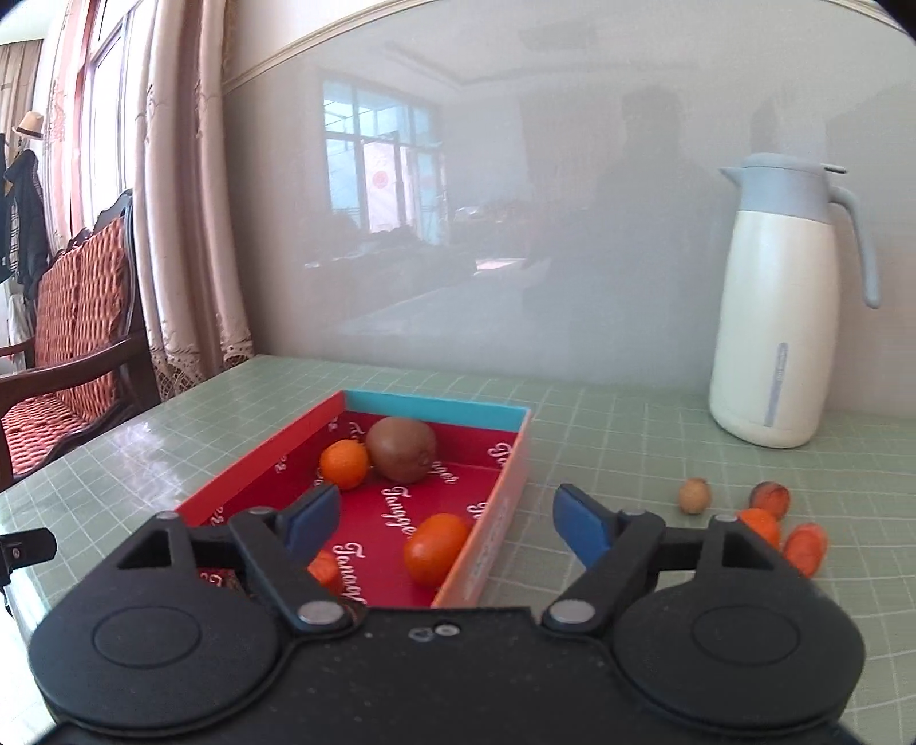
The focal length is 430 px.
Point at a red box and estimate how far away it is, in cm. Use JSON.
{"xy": [475, 479], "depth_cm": 33.1}
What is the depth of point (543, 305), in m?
0.509
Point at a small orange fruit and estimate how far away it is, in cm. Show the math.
Position in the image: (344, 461)
Endpoints: (323, 451), (366, 475)
Size in the image = sqrt((366 - 323)^2 + (475 - 451)^2) = 49 px
True size ≈ 3.7 cm
Depth = focal length * true size / size in the image = 430 * 3.7 / 49 = 32.5 cm
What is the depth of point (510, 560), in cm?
24.9
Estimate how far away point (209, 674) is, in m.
0.039
